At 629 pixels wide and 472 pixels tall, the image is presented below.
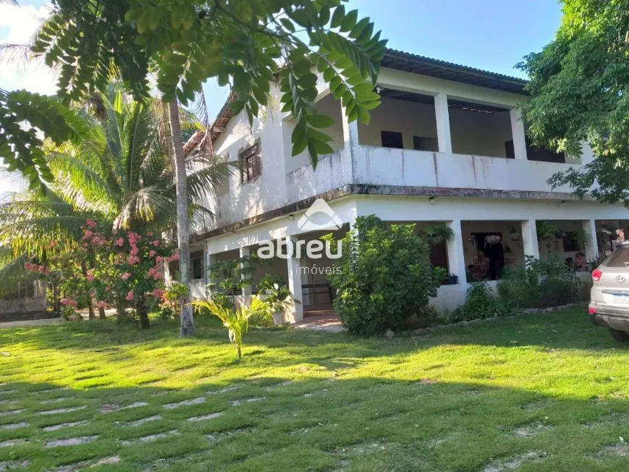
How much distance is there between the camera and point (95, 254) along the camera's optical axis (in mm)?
13004

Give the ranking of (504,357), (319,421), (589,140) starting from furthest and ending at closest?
(589,140) → (504,357) → (319,421)

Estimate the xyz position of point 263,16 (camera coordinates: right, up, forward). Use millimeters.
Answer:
(-173, 741, 1638)

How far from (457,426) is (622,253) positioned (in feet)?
14.1

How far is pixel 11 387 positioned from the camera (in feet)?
23.3

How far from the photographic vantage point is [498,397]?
474 cm

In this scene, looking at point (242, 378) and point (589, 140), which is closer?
point (242, 378)

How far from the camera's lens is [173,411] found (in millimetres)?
5024

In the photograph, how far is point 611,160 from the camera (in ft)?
34.2

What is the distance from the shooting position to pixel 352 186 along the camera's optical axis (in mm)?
9164

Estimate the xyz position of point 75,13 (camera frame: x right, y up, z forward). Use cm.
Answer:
(-119, 111, 242)

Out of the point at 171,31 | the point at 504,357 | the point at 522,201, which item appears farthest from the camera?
the point at 522,201

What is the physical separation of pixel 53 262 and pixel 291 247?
801 centimetres

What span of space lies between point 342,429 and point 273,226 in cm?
882

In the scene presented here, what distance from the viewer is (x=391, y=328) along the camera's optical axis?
9.11 metres

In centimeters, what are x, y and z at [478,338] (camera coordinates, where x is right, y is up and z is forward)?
(280, -174, 826)

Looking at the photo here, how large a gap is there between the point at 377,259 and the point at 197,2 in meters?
7.14

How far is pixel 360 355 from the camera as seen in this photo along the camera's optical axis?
7.63 m

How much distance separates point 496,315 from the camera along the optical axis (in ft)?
33.0

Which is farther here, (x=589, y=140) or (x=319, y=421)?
(x=589, y=140)

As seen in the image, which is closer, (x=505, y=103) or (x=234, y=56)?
(x=234, y=56)

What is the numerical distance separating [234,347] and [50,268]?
8921mm

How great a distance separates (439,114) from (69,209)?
10.2 metres
